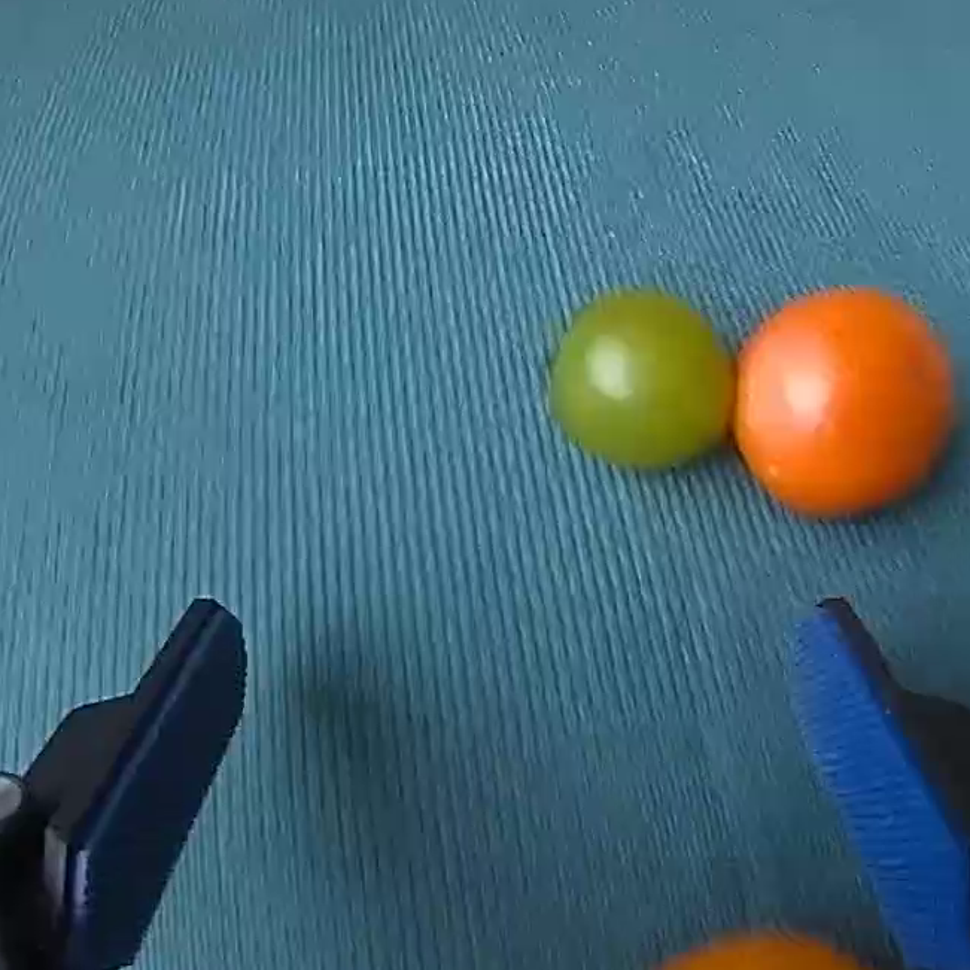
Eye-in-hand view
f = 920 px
If the green tomato @ <641, 388> and the big orange @ <848, 407> exchange spots in this image, where does the green tomato @ <641, 388> sit relative to the big orange @ <848, 407>, left or right? Right.
If an object sitting exactly at the photo's centre swapped places with the green tomato @ <641, 388>, which way would the green tomato @ <641, 388> move, left or right? Left.
Once the photo is flipped left to right, which side of the frame holds the big orange @ <848, 407>, right or left? Left.
